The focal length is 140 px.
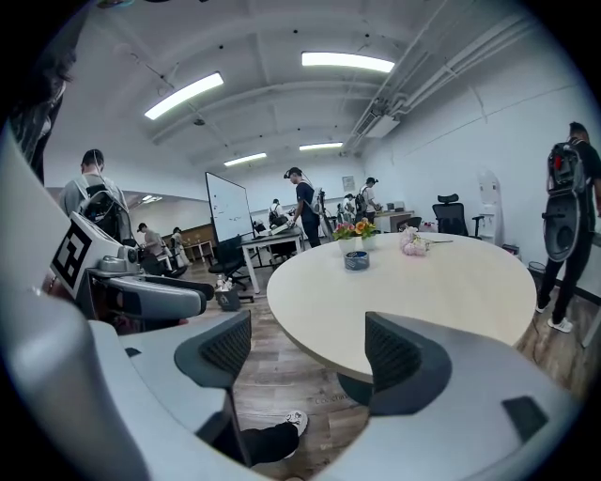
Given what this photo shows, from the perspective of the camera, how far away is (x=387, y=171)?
3.602 m

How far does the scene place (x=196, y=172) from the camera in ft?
12.895

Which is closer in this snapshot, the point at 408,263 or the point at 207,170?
the point at 408,263

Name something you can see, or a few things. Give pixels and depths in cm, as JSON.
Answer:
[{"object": "tape", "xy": [357, 261], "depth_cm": 46.7}]

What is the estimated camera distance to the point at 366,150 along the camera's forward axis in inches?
171.34

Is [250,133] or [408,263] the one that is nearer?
[408,263]

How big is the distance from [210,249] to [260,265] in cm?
400.1

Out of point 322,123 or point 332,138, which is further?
point 332,138

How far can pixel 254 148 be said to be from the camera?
3.980 metres

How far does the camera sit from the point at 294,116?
2.858 meters

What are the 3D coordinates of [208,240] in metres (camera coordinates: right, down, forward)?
(-4.068, -0.139, 5.439)

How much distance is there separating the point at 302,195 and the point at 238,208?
1.146 metres

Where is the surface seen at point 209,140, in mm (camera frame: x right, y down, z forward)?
(-2550, -2824, 2981)

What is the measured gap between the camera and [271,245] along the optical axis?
2747 mm

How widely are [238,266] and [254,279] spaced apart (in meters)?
0.328

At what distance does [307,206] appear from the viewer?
208.6cm

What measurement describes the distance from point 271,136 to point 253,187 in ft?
6.174

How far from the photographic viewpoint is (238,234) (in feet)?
7.202
